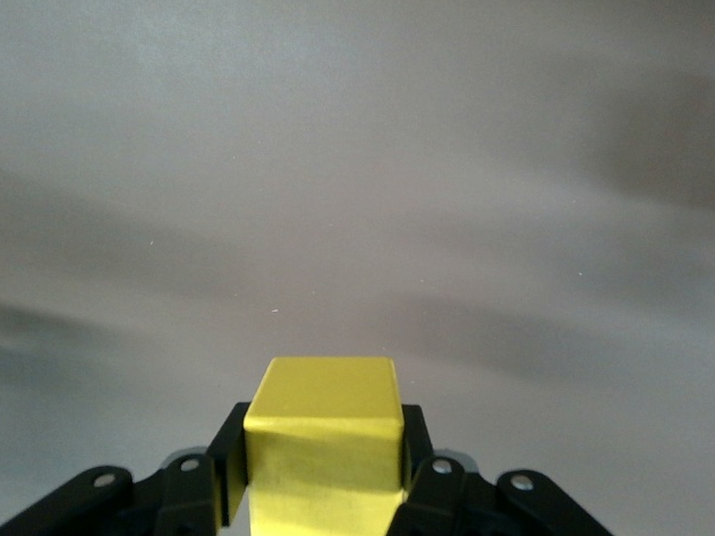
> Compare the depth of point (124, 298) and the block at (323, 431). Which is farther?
point (124, 298)
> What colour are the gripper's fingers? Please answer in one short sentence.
The gripper's fingers are black.
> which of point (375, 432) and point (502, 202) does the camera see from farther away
point (502, 202)
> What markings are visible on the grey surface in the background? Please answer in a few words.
Small pale specks
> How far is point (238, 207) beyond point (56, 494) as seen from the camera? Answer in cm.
roughly 29.0 cm
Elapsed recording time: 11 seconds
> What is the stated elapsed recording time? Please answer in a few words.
11 seconds
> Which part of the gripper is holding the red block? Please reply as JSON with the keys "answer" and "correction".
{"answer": "The two fingers", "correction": "The block is yellow, not red."}
